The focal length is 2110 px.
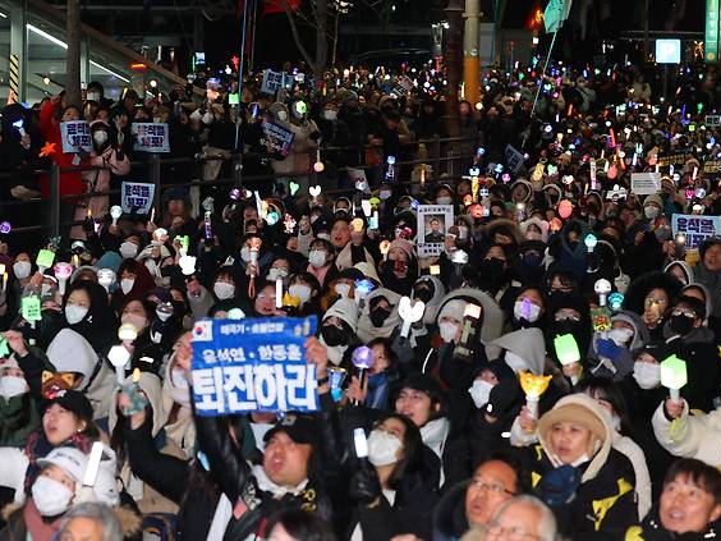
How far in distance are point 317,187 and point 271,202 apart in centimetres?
197

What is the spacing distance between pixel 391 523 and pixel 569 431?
3.09 ft

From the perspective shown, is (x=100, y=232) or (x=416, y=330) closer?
(x=416, y=330)

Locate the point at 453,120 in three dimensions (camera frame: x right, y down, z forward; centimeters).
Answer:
(125, -201, 2845)

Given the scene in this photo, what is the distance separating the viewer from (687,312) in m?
12.5

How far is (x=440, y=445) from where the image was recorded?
31.8 ft

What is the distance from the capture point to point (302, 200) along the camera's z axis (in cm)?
2128

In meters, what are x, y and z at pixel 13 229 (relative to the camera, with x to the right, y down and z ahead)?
(-2.93, -0.35, 17.83)

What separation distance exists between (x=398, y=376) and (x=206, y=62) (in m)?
39.9

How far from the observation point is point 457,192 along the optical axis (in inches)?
875

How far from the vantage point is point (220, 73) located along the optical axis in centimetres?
3890

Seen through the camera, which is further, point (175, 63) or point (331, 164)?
point (175, 63)

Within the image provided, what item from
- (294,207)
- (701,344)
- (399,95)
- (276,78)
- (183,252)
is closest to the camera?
(701,344)

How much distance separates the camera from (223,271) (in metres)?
14.4

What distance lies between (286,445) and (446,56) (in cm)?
2100

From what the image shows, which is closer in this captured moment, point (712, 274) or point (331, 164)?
point (712, 274)

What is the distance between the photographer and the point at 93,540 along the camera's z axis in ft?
23.4

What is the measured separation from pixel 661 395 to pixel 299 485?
3498 millimetres

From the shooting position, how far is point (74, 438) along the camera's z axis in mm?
8616

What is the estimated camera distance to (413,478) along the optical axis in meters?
8.62

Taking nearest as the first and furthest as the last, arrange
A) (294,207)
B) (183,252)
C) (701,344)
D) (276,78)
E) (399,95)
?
(701,344), (183,252), (294,207), (276,78), (399,95)

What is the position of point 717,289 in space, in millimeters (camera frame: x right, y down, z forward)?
(2666, 143, 15767)

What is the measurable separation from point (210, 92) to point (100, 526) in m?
14.7
